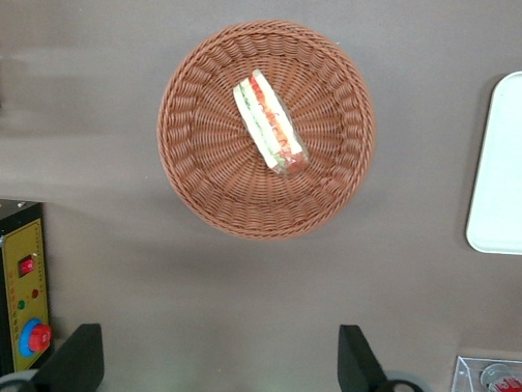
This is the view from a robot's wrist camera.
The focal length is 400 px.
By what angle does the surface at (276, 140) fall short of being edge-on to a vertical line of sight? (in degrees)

55 deg

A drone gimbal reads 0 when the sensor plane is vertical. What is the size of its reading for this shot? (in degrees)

77 deg

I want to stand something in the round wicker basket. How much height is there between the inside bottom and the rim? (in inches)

1.9 in

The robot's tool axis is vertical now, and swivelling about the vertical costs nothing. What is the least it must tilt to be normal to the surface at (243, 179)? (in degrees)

0 deg

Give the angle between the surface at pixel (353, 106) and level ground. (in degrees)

64 deg

